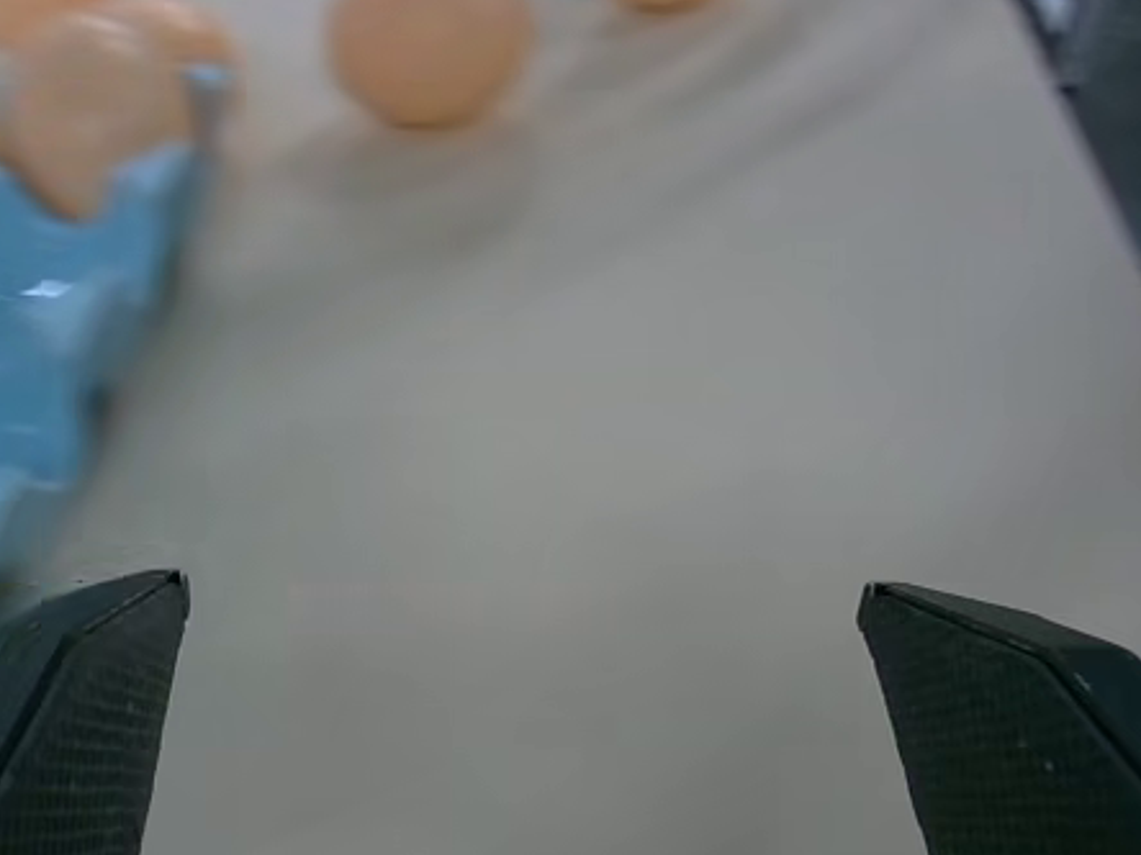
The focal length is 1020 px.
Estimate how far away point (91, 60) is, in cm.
21.2
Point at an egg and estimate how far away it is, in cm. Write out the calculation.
Pixel: (101, 98)
Opposite edges: (13, 164), (157, 53)
Span in the image = √((157 − 13)² + (164 − 53)²) = 182 px
Real span ≈ 4.0 cm
Depth = focal length × real span / span in the image = 1020 × 4.0 / 182 = 22.4 cm
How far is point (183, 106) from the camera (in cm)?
22.2
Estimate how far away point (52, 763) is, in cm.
6.8
